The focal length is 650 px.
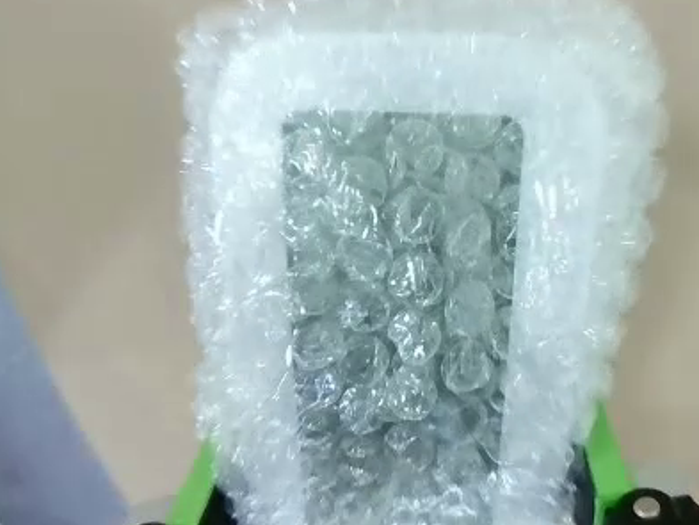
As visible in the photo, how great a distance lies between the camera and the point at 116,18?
0.308m

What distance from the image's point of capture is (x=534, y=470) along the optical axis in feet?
0.365

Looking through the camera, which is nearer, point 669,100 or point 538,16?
point 538,16

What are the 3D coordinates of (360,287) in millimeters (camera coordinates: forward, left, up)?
(105, -2, -4)

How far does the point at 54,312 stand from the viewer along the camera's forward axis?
0.400 meters

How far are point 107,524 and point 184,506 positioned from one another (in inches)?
86.84

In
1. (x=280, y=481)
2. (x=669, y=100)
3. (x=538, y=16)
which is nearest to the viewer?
(x=538, y=16)

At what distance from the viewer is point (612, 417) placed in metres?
0.351

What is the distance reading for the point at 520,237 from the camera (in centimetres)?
9.8

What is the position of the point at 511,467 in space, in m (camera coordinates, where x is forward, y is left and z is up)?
(0.111, -0.029, -0.037)

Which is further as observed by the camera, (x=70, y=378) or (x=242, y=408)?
(x=70, y=378)

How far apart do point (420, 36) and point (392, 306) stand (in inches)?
1.70

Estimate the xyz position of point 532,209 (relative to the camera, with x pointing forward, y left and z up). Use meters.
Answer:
(0.097, -0.028, 0.008)

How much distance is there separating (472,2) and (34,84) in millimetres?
313

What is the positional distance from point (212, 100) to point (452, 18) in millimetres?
41

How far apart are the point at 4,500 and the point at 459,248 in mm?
2585

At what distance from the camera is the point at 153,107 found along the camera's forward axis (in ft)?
1.067

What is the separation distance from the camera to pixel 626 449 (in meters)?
0.359

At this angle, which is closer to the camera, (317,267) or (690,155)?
(317,267)

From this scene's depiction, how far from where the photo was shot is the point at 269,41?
9.8cm

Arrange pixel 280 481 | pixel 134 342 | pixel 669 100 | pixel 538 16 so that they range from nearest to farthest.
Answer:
pixel 538 16 → pixel 280 481 → pixel 669 100 → pixel 134 342

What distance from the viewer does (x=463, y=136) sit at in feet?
0.315
